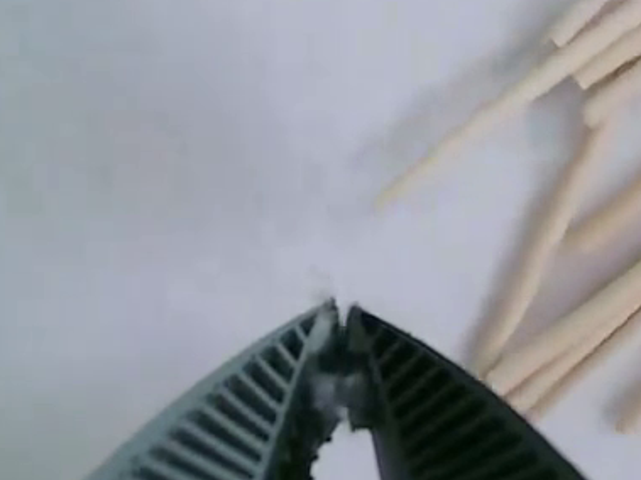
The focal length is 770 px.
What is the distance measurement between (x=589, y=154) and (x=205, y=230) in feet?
0.305

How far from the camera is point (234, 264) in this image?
0.192m

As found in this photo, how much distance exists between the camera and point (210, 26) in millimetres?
179

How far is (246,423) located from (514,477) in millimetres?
36

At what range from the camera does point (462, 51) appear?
0.174 metres

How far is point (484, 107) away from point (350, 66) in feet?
0.107

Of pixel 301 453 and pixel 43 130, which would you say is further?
pixel 43 130

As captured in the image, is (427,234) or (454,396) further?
(427,234)

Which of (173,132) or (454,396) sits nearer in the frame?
(454,396)

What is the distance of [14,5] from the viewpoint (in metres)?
0.185

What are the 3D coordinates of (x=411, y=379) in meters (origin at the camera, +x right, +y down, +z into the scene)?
(0.014, 0.021, 0.119)

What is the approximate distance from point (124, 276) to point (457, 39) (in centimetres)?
10.0

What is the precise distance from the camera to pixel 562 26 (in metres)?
0.164

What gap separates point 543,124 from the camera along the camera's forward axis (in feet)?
0.565

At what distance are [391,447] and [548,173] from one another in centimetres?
9.3

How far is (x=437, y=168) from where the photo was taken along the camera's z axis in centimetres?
17.7

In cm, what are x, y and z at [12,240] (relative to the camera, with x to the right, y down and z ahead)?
(-7.6, 0.0, 19.7)

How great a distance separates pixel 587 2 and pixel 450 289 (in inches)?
2.89

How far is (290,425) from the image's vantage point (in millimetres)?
109

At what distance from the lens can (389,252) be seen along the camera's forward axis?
7.35 inches

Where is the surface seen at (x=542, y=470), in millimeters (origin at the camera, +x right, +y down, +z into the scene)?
(28, 29, 96)
